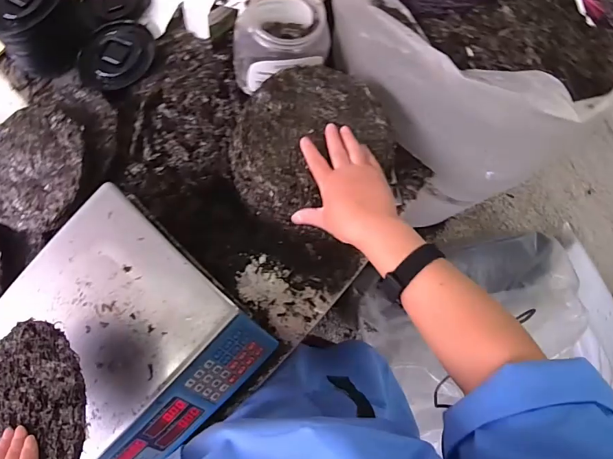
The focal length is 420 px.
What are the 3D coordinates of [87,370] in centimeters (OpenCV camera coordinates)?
(-25.9, 17.8, 44.0)

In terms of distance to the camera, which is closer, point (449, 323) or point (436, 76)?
point (449, 323)

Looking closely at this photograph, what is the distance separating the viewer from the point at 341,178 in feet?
1.584

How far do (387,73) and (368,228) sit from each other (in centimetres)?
26.8

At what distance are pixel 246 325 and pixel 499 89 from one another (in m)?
0.430

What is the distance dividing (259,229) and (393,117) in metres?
0.287

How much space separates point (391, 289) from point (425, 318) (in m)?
0.048

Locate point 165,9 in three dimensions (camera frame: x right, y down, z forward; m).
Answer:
(-0.262, -0.400, 0.670)

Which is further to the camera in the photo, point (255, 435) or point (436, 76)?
point (436, 76)

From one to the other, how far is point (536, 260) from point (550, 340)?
28.1cm

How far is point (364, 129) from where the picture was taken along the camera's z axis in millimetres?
547

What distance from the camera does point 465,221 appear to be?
4.783 ft

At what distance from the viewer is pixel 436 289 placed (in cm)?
38.0

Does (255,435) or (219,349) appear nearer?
(255,435)

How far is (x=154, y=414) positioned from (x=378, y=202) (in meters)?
0.376

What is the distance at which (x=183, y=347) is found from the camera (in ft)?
1.517

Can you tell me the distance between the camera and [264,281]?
67.7cm

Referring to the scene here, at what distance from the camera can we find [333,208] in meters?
0.483

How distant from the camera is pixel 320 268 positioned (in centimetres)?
69.5

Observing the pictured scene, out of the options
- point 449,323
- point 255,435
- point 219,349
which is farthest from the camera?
point 219,349

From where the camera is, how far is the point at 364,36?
54.7cm

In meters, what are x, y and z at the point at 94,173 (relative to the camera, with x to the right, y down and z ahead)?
(-0.333, -0.081, 0.600)

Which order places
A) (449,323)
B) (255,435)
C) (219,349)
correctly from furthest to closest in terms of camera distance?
(219,349)
(449,323)
(255,435)
